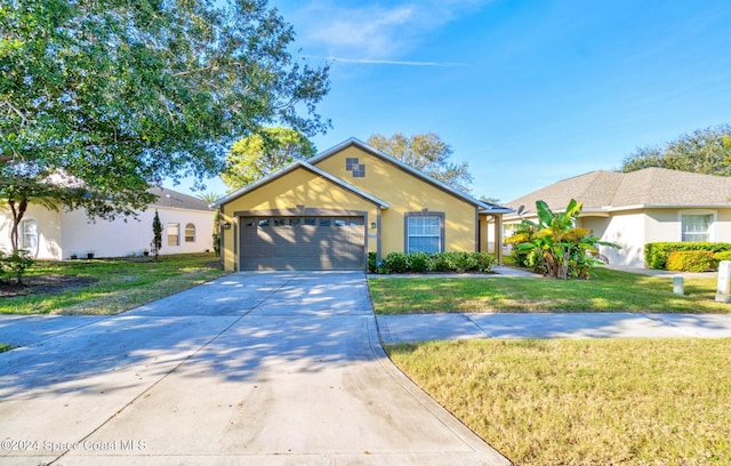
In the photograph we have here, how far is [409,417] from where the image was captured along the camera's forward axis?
317 cm

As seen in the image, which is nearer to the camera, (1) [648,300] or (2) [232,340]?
(2) [232,340]

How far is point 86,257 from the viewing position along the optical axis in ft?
61.1

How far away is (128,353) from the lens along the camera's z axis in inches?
191

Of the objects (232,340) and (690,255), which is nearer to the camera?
(232,340)

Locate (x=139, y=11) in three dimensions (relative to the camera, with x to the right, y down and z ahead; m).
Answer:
(-5.11, -5.01, 7.64)

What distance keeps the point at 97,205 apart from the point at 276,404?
1804cm

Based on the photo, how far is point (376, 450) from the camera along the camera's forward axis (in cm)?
268

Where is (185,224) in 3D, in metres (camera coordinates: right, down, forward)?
(-12.91, -0.61, 24.22)

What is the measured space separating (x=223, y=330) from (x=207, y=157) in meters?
6.43

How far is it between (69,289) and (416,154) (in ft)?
99.5

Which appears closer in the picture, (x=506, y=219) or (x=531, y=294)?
(x=531, y=294)

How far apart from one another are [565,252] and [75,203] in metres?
21.7

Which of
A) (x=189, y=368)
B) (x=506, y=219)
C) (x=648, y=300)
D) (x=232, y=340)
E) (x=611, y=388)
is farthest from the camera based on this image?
(x=506, y=219)

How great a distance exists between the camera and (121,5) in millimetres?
7285

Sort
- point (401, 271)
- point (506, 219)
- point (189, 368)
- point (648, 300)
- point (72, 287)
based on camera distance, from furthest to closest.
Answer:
point (506, 219)
point (401, 271)
point (72, 287)
point (648, 300)
point (189, 368)

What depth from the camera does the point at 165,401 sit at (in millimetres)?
3457

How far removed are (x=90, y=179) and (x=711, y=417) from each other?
1205 cm

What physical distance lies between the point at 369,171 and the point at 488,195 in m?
37.9

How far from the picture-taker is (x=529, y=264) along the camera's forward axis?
14055 mm

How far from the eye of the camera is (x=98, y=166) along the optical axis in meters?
8.68

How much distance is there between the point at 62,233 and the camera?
1791cm

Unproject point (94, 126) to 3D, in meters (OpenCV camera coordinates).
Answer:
(-6.35, -2.50, 7.90)
